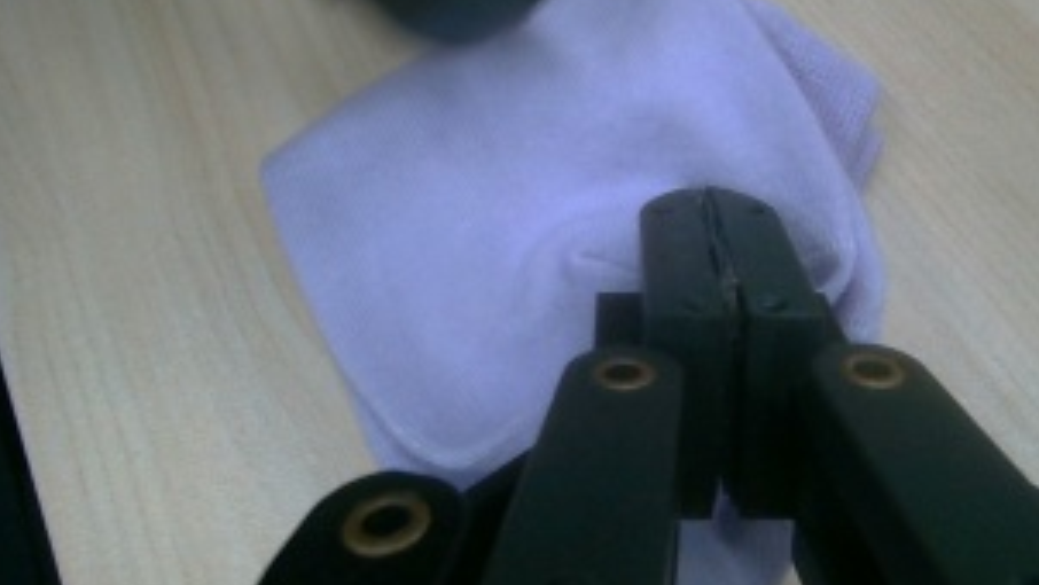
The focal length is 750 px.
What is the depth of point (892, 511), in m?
0.052
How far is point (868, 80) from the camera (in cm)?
13.3
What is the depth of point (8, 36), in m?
0.163
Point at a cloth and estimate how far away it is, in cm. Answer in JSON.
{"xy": [459, 190], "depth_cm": 10.6}
